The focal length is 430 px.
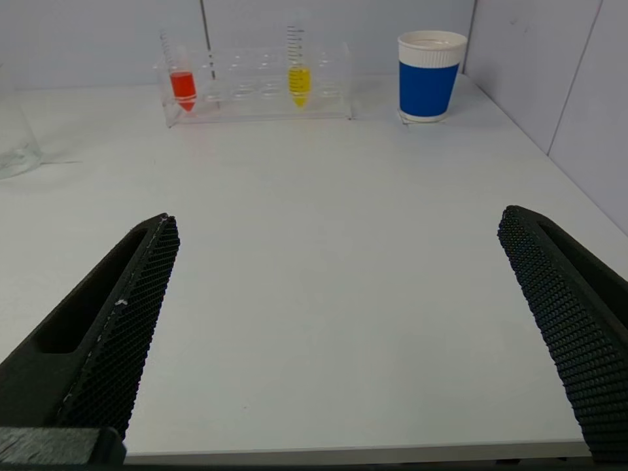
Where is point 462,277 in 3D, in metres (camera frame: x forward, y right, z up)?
(0.309, 0.107, -0.030)

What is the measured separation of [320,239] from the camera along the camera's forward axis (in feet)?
1.144

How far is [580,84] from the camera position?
0.401 m

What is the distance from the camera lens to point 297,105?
54.5cm

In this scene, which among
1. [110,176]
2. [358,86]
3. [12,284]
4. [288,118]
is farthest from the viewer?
[358,86]

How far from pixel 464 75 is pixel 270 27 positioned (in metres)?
0.305

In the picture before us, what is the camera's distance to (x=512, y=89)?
531 millimetres

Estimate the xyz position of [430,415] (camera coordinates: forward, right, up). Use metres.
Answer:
(0.224, 0.062, -0.095)

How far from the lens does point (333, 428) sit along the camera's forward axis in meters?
0.220

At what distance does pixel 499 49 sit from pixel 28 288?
58.9cm

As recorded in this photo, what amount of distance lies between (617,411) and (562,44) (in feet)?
1.501

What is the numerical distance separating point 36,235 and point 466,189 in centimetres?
38.8

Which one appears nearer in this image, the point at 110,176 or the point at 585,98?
the point at 585,98

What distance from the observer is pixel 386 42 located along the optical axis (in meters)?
0.657

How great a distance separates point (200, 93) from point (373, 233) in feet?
1.111

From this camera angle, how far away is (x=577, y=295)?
8.8 centimetres

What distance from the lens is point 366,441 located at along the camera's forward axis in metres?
0.213

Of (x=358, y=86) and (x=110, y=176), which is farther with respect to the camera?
(x=358, y=86)

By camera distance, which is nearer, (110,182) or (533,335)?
(533,335)

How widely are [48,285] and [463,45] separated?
1.549 feet

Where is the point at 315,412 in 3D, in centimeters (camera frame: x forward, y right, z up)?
(22.7, 0.1, -9.5)

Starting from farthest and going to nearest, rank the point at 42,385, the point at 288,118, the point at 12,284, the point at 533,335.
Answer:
the point at 288,118 → the point at 12,284 → the point at 533,335 → the point at 42,385

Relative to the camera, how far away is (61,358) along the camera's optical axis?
73mm
